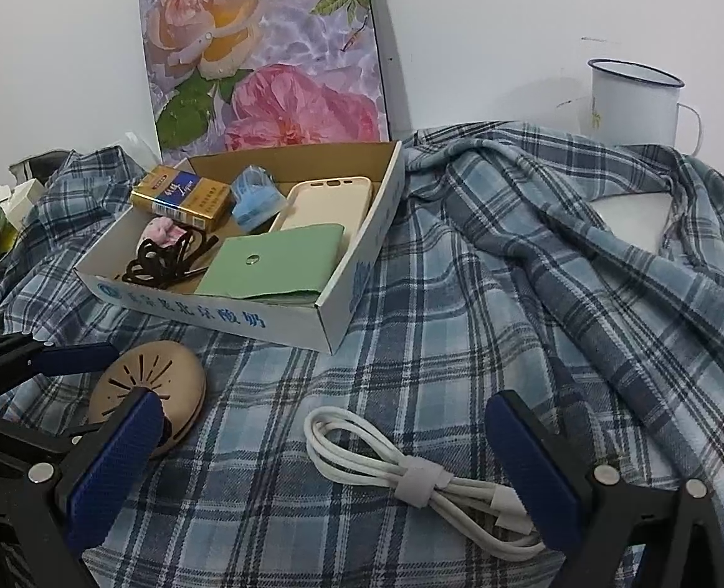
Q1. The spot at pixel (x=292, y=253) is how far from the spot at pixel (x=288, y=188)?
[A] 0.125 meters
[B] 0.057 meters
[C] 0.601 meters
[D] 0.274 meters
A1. A

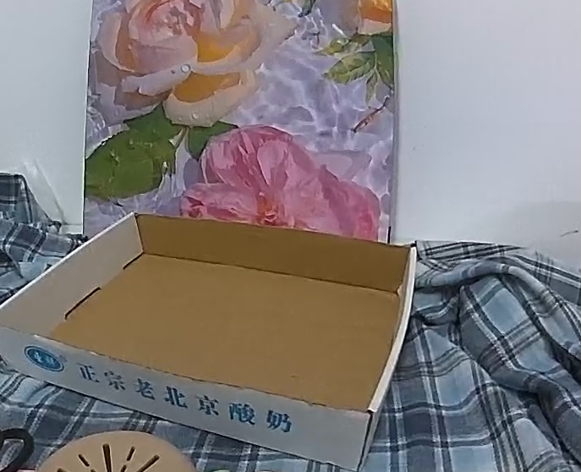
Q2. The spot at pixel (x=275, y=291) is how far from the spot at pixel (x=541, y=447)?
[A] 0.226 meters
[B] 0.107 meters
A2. A

